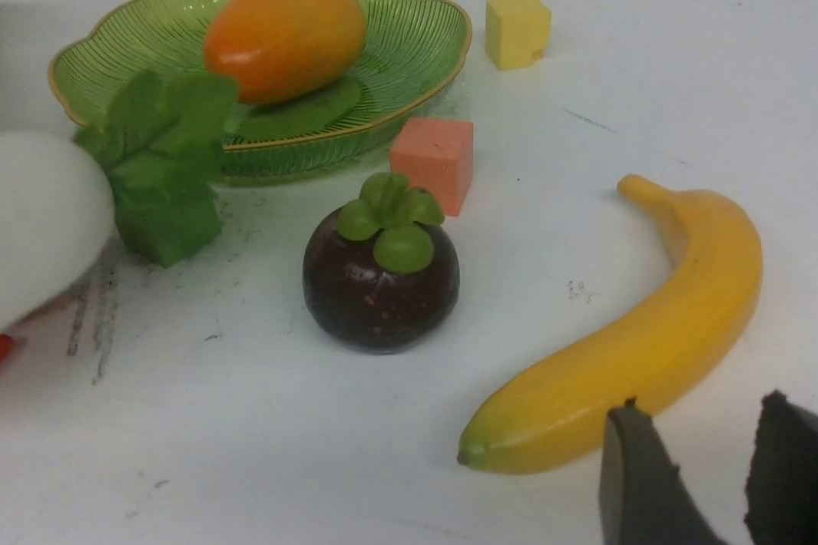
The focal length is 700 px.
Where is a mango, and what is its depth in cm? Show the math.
Position in the image: (283, 47)
Edges: (204, 52), (362, 52)
Span in pixels = 362 - 204 = 158 px
Actual span ≈ 10.3 cm
Distance from the camera = focal length · actual span / span in pixels = 700 · 10.3 / 158 = 45.6 cm
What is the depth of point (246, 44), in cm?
40.7
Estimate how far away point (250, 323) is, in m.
0.306
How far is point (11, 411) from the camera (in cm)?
27.5
